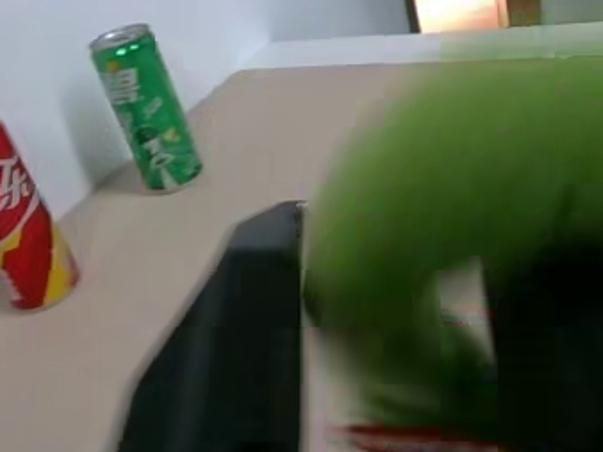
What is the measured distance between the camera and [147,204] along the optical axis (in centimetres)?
63.8

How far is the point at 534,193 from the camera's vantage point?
0.07 metres

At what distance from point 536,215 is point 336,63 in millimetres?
765

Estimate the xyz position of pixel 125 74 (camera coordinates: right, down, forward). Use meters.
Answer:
(-0.147, -0.129, 0.593)

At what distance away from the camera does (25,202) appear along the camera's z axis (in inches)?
20.24

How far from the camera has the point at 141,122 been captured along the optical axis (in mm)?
611

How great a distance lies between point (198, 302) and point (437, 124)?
32 mm

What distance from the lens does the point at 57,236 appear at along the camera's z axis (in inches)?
21.33

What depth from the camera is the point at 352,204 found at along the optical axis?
81 mm

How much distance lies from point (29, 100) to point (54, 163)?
0.06m

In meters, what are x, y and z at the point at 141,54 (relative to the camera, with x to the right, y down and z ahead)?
(-0.134, -0.146, 0.594)

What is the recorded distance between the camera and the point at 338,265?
83mm

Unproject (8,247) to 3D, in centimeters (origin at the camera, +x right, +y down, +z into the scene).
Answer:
(-21.0, 1.5, 51.3)

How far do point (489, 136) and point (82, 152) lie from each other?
65.0cm

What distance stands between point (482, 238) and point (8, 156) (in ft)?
1.60

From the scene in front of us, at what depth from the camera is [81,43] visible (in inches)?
26.27

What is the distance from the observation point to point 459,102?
77 mm
